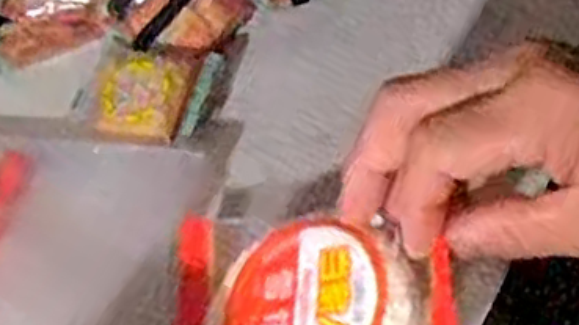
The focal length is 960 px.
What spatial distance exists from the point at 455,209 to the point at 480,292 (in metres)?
0.06

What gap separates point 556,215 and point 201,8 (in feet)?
0.68

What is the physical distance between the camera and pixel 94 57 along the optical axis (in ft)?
1.47

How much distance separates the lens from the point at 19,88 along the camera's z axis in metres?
0.45

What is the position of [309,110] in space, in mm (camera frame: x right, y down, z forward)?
(9, -23, 429)

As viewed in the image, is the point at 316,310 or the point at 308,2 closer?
the point at 316,310

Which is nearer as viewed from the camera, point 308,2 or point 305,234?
point 305,234

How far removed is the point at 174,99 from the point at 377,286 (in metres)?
0.14

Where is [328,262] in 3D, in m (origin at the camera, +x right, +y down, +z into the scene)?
(0.014, 0.035, 0.336)

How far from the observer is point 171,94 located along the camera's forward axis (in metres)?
0.42

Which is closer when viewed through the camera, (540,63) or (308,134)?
(540,63)

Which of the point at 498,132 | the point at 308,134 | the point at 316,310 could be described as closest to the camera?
the point at 498,132

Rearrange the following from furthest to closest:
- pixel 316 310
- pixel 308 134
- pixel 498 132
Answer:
pixel 308 134 → pixel 316 310 → pixel 498 132

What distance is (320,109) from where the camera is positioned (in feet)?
1.40

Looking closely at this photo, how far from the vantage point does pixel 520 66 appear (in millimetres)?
295

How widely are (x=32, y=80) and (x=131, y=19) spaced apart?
54 mm

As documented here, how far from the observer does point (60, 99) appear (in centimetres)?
44.5

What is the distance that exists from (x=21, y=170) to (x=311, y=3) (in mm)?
151

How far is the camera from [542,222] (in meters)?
0.30

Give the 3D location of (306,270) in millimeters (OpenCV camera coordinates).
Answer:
(6, 38, 340)

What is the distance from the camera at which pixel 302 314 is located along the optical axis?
33.2 centimetres

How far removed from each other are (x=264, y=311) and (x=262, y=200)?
0.244 ft

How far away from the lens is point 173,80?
16.48 inches
